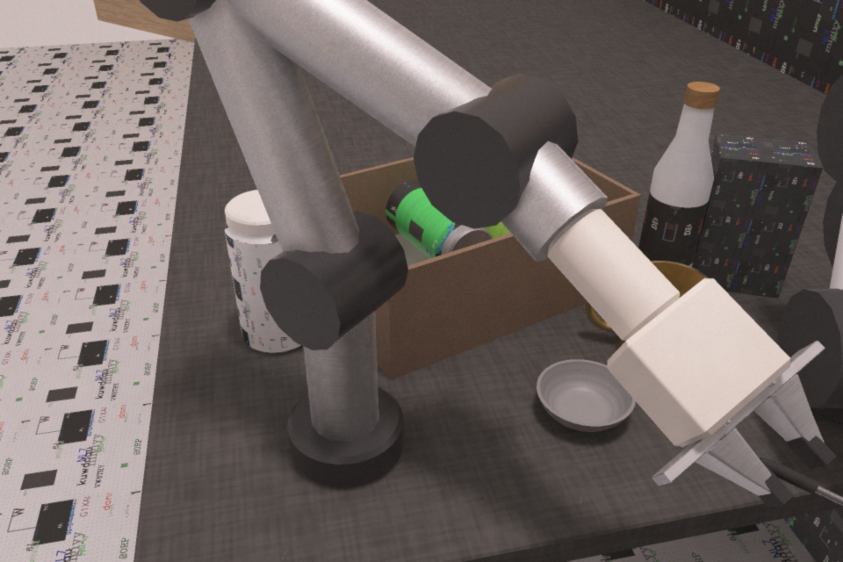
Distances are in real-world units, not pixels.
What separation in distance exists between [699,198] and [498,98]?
39.3 cm

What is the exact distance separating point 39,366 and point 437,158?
1953 mm

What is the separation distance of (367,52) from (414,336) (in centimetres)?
32.0

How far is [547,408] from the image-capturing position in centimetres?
63.4

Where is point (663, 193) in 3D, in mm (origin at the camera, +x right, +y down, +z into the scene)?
(249, -90, 754)

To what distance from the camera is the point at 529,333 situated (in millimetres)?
762

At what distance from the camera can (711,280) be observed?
40.4 cm

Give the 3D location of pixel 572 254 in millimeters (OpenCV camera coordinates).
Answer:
(87, -15, 420)

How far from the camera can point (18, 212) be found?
2776 mm

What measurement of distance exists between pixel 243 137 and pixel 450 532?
1.073 feet

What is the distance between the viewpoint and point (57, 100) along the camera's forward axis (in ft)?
12.313

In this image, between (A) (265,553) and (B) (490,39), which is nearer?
(A) (265,553)

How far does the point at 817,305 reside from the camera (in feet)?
1.820

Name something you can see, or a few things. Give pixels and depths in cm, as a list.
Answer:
- plug (800, 480): 38.6 cm
- bowl (584, 395): 67.9 cm

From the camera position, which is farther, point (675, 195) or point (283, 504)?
point (675, 195)

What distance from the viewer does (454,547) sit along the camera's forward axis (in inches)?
21.54

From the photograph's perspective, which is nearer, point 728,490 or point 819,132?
point 728,490

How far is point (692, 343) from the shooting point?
0.391 metres
